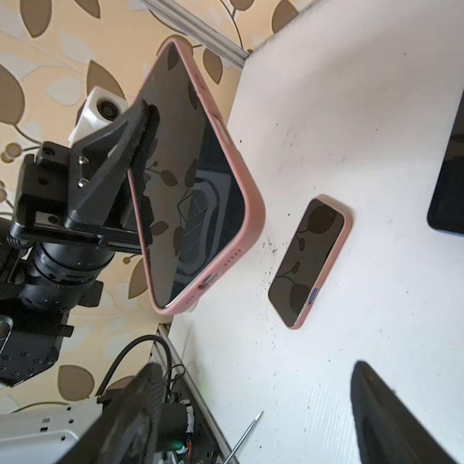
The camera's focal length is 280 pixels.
Q: Teleop check: in the wrist view, should I jog up or down to line up with the pink phone case @ <249, 233>, and how far? (in cm) No need to be exact. Tell me briefly.
A: Just 4 centimetres up.
Q: With 1.5 centimetres more along my pointing direction, would I still be short of the pink phone case @ <249, 233>? Return a boolean.
A: true
